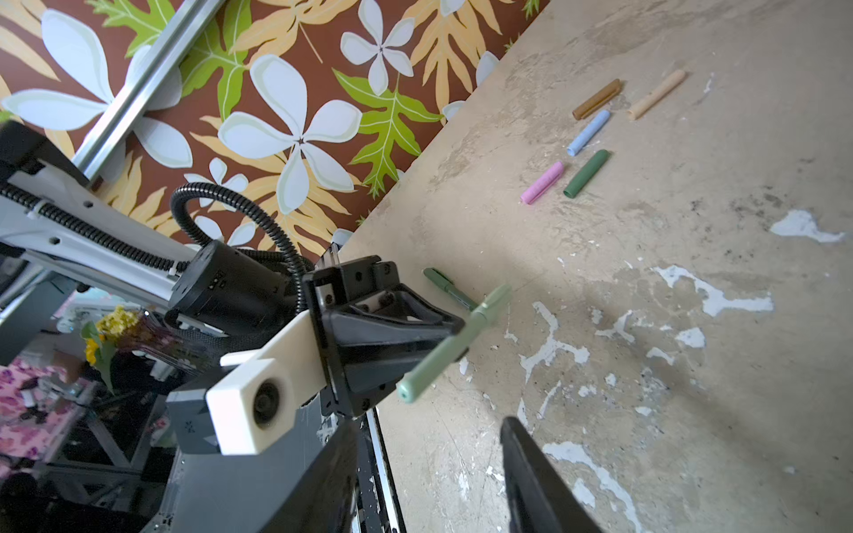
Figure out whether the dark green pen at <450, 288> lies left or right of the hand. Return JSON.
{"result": "right"}
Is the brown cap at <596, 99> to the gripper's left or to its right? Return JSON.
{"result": "right"}
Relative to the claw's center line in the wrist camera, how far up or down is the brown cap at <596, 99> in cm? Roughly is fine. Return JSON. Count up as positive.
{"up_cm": 9}
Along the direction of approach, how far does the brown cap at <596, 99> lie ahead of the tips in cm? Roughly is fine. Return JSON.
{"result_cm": 36}
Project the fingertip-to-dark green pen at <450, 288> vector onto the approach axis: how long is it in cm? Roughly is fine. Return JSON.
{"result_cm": 26}
